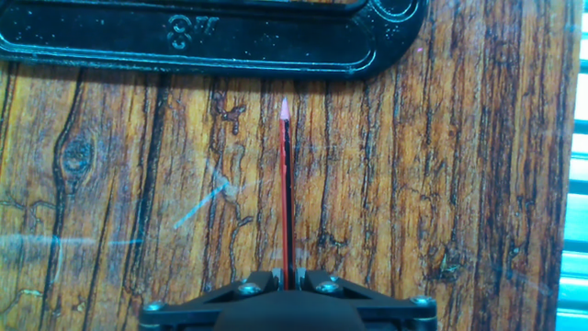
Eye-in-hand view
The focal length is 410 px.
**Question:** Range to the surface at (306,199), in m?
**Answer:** Maybe 0.269 metres.

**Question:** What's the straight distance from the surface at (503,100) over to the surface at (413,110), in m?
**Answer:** About 0.058 metres.

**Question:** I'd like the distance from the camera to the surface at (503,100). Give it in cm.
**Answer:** About 27.1 centimetres from the camera.

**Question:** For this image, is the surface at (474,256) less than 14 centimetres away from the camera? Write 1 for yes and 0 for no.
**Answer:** 0

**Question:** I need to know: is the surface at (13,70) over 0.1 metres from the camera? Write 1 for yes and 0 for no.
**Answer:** 1

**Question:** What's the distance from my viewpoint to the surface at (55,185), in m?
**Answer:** Maybe 0.264 metres.

